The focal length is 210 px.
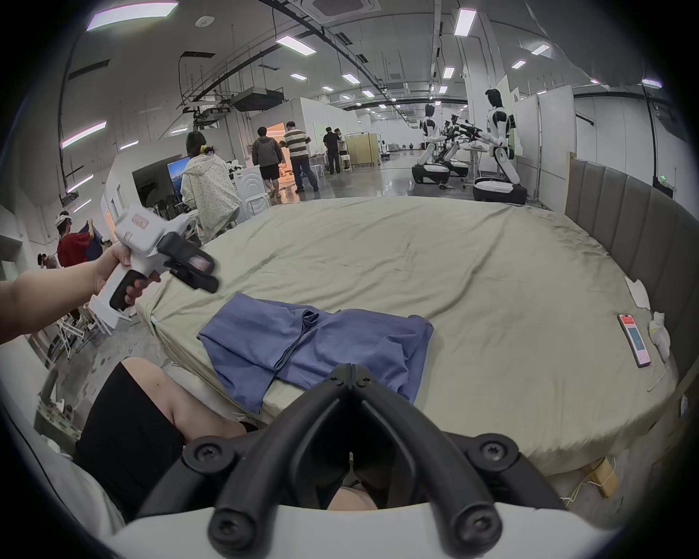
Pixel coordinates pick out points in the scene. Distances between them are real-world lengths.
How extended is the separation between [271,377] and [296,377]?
43 mm

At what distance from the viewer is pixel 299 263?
592 mm

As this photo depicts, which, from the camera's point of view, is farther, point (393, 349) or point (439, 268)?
point (439, 268)

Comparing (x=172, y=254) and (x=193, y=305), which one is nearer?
(x=172, y=254)

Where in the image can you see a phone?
(635, 340)

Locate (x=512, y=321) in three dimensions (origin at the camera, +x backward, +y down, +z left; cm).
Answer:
(-30.4, 7.8, -30.5)

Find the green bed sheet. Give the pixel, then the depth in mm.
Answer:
(415, 264), 500 mm

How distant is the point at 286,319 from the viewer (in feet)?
1.179

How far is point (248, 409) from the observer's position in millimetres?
257

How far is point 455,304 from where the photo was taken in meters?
0.369

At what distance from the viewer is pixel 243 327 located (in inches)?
13.99

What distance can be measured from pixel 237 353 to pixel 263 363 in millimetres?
62

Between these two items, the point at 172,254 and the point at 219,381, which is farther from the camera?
the point at 219,381

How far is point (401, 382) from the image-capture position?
0.758 ft

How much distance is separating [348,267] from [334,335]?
253mm

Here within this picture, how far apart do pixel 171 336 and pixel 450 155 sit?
559.3cm

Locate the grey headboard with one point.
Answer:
[624,211]

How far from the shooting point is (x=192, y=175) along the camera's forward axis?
113.2 cm

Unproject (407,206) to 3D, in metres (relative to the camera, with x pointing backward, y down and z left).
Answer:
(-0.922, -0.348, -0.279)

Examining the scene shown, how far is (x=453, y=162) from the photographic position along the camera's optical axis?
159.88 inches

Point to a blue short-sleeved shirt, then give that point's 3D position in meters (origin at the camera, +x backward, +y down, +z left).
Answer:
(314, 349), at (-0.302, 0.106, 0.054)
